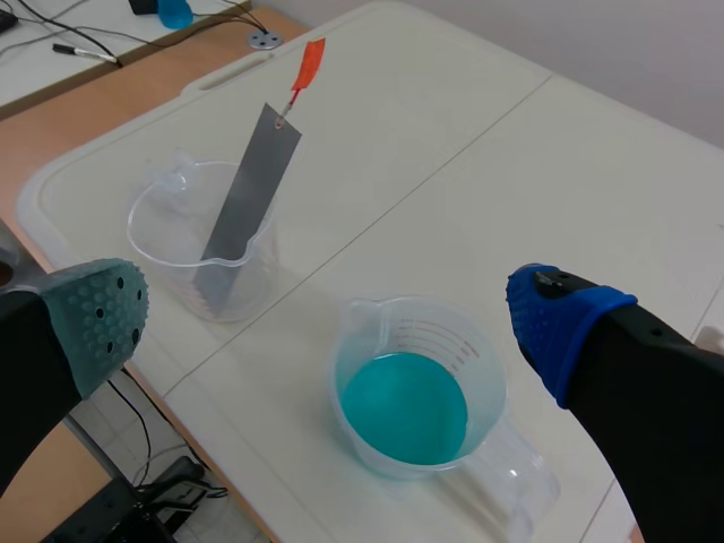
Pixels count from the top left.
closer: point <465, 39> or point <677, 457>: Point <677, 457>
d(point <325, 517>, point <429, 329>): 13.3 centimeters
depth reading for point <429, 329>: 27.6 centimeters
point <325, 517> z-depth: 27.2 centimeters
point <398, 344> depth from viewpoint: 29.4 centimeters
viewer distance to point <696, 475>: 6.5 centimeters
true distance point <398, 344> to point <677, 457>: 22.9 centimeters
